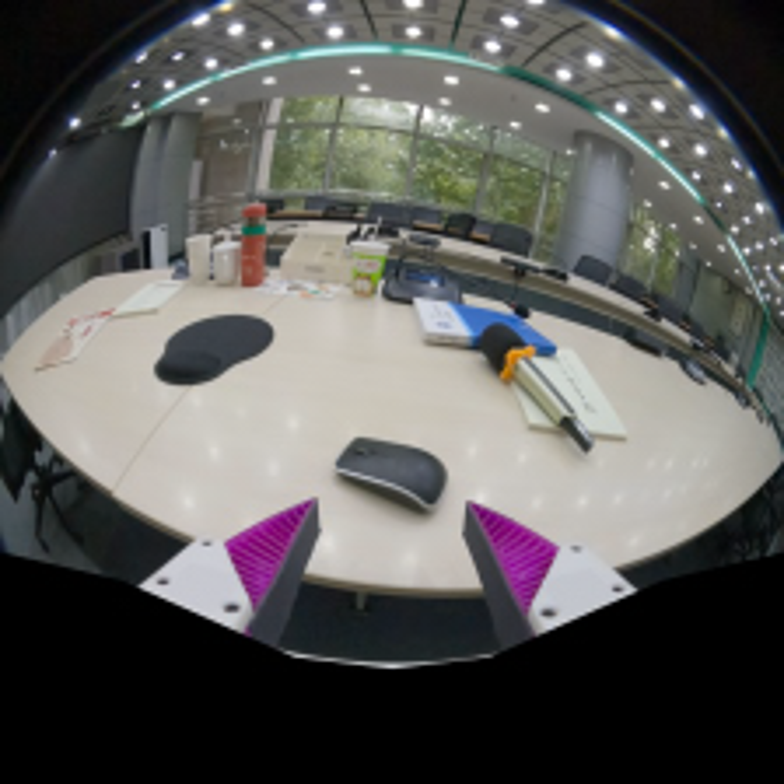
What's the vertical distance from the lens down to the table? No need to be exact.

The camera is at 0.24 m.

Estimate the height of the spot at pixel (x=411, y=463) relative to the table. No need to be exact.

It's 0.03 m up.

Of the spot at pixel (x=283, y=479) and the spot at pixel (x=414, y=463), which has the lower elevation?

The spot at pixel (x=283, y=479) is lower.

